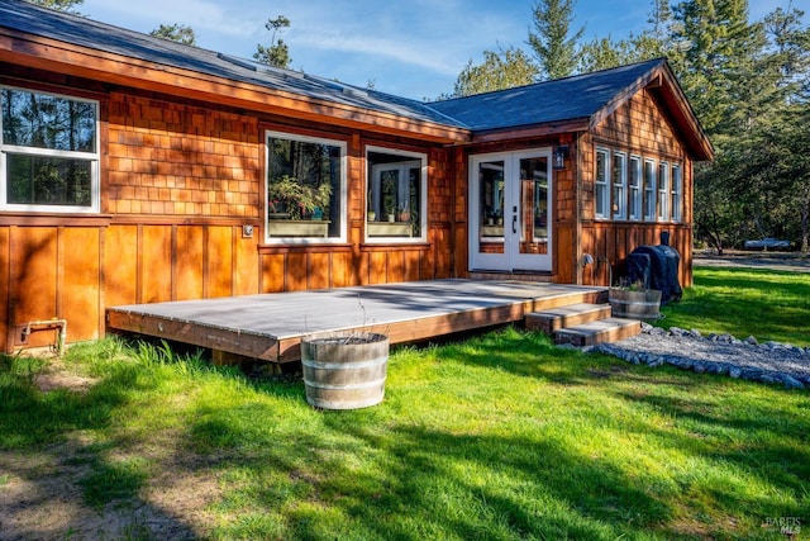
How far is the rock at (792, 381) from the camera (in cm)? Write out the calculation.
Endpoints: (780, 378), (808, 386)
Actual size: about 21.5 cm
Apparent size = sqrt((808 - 780)^2 + (386 - 378)^2) = 29 px
Focal length: about 600 px
Depth = focal length * actual size / apparent size = 600 * 21.5 / 29 = 444.8 cm
